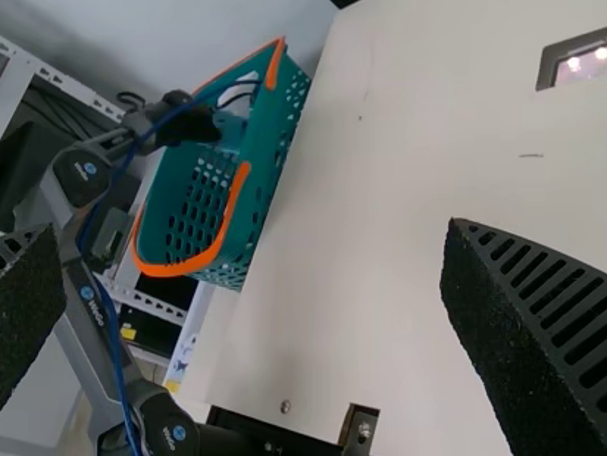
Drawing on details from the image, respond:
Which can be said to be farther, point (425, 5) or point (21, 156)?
point (21, 156)

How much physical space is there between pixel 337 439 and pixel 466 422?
135 millimetres

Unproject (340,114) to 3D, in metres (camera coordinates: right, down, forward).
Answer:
(0.048, -0.149, 0.768)

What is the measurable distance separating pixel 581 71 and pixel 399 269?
0.241 meters

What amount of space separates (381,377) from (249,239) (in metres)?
0.323

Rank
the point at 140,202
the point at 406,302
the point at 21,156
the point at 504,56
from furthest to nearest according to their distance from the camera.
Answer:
the point at 140,202 > the point at 21,156 > the point at 504,56 > the point at 406,302

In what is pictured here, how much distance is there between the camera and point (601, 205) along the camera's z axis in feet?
1.472

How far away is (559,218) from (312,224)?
0.310 metres

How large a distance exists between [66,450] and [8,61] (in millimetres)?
2102

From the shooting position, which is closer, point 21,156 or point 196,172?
point 196,172

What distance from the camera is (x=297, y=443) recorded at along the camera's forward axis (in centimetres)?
57.4

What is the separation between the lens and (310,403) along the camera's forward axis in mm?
579

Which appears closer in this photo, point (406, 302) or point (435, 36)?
point (406, 302)

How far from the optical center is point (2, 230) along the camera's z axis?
121.3 centimetres

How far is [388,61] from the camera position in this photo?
0.738 m

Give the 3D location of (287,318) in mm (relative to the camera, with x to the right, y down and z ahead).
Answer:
(-19, 105, 668)

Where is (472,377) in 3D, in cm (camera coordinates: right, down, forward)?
(13.6, 12.1, 46.5)

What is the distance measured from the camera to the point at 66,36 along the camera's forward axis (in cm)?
130.9

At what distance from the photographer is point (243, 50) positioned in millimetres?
1164

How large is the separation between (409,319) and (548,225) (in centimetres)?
14.8

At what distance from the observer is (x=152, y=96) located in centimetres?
146.7

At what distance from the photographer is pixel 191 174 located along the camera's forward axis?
1015 mm

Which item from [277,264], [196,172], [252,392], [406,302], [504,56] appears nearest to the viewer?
[406,302]
